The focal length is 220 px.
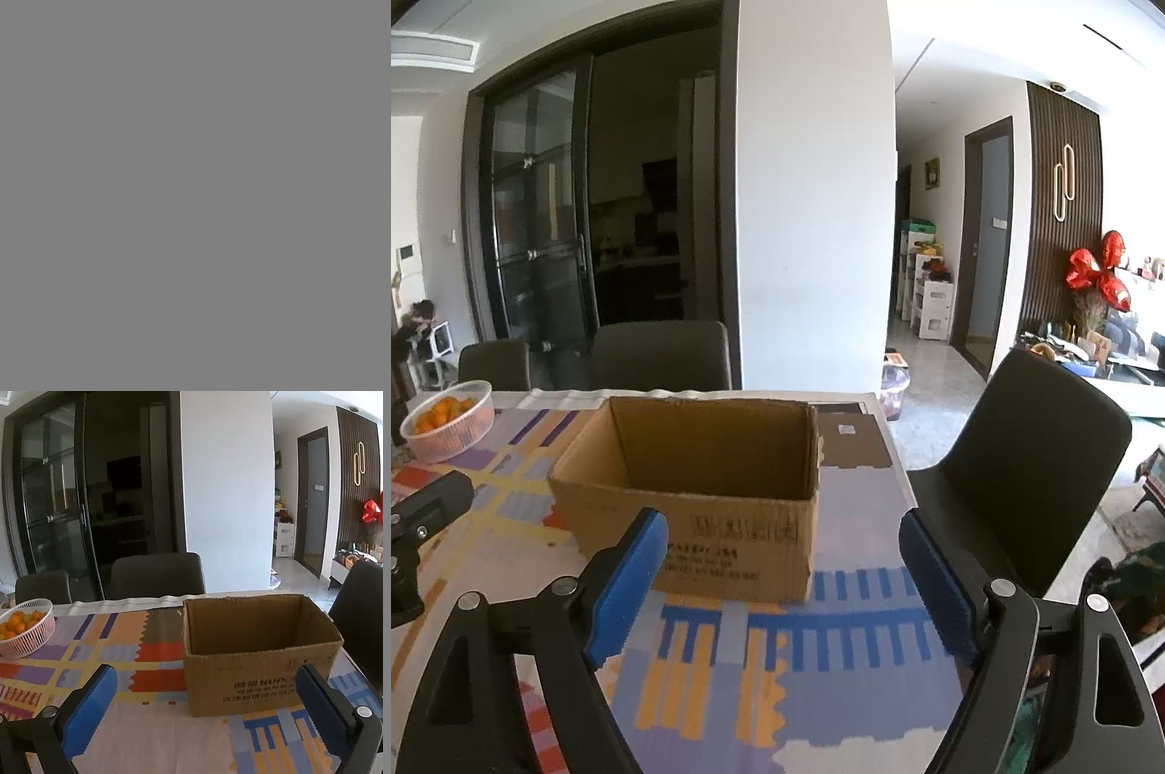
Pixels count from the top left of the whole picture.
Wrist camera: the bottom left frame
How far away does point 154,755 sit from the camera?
0.252 m

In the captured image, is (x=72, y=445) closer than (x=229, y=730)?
No

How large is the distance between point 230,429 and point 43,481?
1454 millimetres

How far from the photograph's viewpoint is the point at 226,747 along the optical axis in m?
0.258

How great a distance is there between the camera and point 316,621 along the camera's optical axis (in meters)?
0.334

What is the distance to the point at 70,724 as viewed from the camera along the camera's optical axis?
6.0 cm

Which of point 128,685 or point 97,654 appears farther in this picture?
point 97,654

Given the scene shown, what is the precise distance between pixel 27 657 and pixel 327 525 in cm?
297.4

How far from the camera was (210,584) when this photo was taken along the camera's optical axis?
5.094ft

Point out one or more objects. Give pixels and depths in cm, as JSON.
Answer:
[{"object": "open cardboard box", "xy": [254, 660], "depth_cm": 25.4}, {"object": "patterned tablecloth", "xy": [151, 746], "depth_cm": 26.7}]

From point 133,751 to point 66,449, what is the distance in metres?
1.859

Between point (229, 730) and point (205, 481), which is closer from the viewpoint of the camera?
point (229, 730)

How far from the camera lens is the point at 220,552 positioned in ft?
4.800

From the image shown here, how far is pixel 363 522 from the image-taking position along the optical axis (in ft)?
6.462

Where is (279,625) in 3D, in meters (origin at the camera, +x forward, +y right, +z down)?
(0.401, 0.172, 0.082)

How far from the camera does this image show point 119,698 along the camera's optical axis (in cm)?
35.9

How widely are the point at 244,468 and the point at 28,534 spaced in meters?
1.793

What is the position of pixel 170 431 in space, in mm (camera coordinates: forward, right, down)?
(1168, -151, -987)
